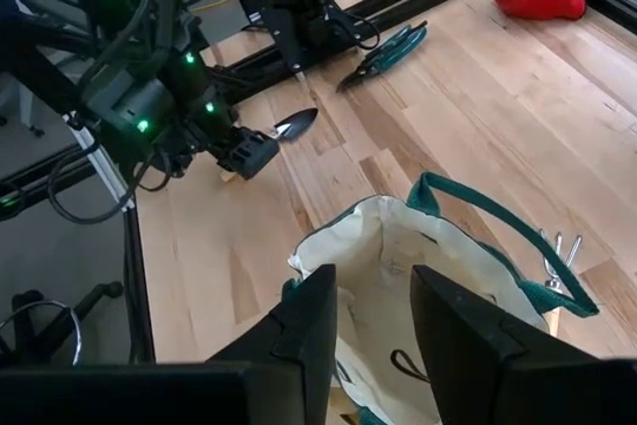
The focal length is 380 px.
hand lateral shift for the dark green loop handle at (546,299) (millimeters) ... right by 119
fingertip plane to the dark green loop handle at (546,299) (millimeters) ... 111
